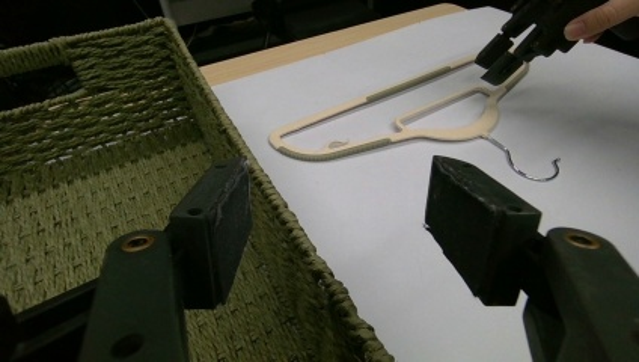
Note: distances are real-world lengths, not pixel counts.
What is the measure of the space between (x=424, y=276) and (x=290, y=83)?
0.309 meters

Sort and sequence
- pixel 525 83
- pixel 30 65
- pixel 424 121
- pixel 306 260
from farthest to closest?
pixel 525 83, pixel 424 121, pixel 30 65, pixel 306 260

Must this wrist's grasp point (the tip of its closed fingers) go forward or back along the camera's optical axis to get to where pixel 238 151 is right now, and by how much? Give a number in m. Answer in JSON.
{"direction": "forward", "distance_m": 0.066}

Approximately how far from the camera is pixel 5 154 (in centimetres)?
30.5

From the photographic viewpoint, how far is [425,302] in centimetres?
24.3

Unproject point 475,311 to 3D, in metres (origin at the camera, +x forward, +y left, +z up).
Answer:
(0.238, -0.114, -0.095)

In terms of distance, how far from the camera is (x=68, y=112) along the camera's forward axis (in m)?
0.309

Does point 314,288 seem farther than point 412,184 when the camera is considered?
No

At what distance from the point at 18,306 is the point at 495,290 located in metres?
0.305

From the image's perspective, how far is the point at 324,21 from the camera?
3.707ft

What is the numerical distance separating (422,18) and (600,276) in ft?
2.205

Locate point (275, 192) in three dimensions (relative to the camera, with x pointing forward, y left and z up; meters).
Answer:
(0.153, 0.021, -0.005)

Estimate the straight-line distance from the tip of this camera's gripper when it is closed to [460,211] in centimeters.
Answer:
3.7

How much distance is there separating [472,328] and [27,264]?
340 millimetres

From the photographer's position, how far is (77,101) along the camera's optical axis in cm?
30.8

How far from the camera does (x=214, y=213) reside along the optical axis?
7.8cm

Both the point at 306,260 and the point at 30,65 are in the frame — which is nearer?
the point at 306,260

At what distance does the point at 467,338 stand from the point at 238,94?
368 mm

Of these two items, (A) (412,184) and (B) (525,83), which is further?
(B) (525,83)

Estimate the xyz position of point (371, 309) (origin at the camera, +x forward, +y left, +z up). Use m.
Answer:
(0.239, -0.038, -0.094)

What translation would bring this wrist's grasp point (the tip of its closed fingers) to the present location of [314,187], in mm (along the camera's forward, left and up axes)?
(209, 15, -4)

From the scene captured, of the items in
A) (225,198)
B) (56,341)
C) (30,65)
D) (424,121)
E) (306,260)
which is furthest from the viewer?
(424,121)

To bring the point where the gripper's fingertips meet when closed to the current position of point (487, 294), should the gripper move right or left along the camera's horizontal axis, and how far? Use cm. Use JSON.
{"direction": "right", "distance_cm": 3.2}

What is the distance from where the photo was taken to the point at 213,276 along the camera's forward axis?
79 millimetres

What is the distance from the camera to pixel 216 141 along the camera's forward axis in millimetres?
246

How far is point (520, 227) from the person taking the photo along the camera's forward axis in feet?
0.245

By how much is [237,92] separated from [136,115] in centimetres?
13.3
